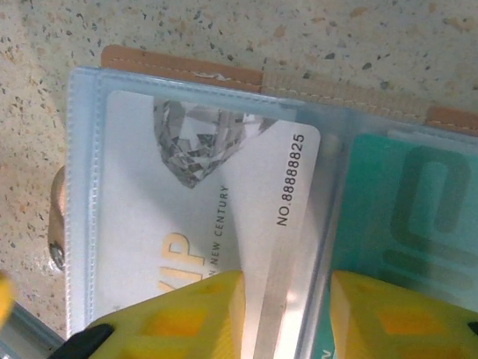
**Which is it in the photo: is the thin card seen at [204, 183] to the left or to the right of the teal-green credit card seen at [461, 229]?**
Left.

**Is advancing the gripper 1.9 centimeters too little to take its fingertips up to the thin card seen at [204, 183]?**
Nope.

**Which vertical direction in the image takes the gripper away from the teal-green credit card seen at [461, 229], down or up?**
Down.

